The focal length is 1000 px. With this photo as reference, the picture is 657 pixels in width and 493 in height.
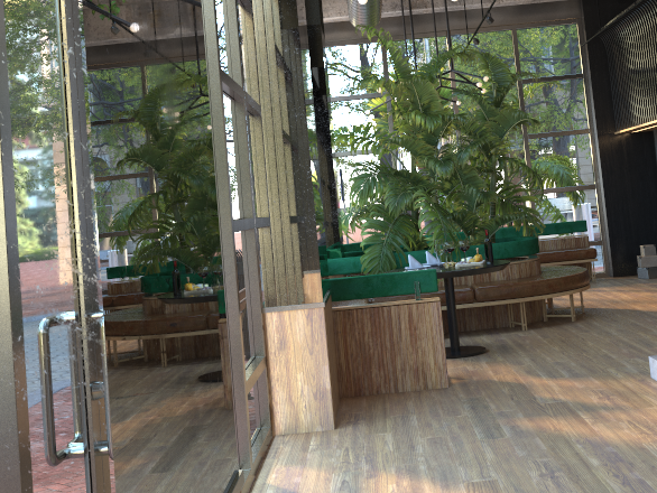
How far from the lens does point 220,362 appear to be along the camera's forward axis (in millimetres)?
2224

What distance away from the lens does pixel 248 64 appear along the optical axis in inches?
246

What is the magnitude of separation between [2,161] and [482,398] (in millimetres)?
5771

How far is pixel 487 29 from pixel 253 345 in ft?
30.4

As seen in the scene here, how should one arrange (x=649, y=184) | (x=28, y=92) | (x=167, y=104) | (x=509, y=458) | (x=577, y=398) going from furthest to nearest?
(x=649, y=184) > (x=577, y=398) > (x=509, y=458) > (x=167, y=104) > (x=28, y=92)

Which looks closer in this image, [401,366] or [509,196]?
[401,366]

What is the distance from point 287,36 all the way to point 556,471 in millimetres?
3063

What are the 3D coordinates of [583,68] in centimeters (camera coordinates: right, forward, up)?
(373, 1422, 258)

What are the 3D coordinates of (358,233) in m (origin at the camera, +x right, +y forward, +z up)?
(0.44, 14.52, 0.20)

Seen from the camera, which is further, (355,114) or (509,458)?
(355,114)

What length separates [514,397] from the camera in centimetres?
672

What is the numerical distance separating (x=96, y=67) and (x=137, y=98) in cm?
23

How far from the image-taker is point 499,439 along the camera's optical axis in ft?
18.5

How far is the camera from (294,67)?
624 cm

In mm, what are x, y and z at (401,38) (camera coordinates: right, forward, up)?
(1069, 14306, 3036)

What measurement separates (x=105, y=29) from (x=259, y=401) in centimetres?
501

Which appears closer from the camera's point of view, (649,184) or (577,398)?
(577,398)

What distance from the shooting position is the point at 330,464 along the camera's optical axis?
5.50 meters

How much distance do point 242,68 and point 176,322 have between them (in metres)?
4.65

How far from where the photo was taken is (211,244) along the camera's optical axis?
7.27 ft

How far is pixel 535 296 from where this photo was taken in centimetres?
973

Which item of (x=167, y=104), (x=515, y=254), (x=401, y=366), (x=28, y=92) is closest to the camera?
(x=28, y=92)

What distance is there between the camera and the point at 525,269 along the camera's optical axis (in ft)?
33.6
